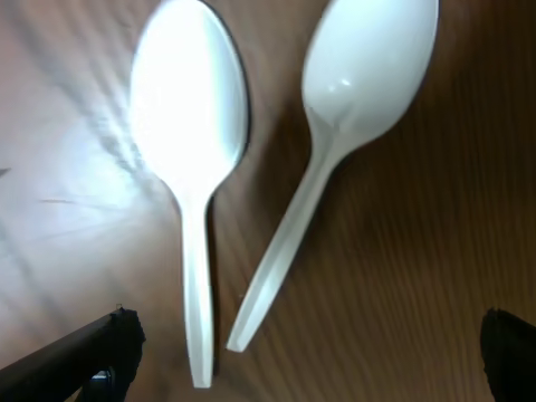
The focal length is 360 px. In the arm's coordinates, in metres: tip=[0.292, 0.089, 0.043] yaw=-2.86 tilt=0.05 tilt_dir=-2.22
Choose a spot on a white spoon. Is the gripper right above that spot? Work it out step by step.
White spoon: at (374, 37)
Going straight down, the gripper lands at: (299, 232)
Offset right in the picture ≈ 0.023 m
Offset up in the picture ≈ 0.070 m
Picture right, in the arm's axes = (cos(yaw), sin(yaw)) = (cos(-2.86), sin(-2.86)) = (-0.961, -0.278)
Picture up, in the arm's axes = (-sin(yaw), cos(yaw)) = (0.278, -0.961)
Move = offset right * picture right + offset up * picture up = 0.023 * (-0.961, -0.278) + 0.070 * (0.278, -0.961) = (-0.003, -0.074) m
New position = tip + move = (0.292, 0.089) + (-0.003, -0.074) = (0.289, 0.015) m
Length of the move = sqrt((-0.003)^2 + (-0.074)^2) = 0.074 m
Lined up (within 0.02 m)? 0.074 >= 0.02, so no
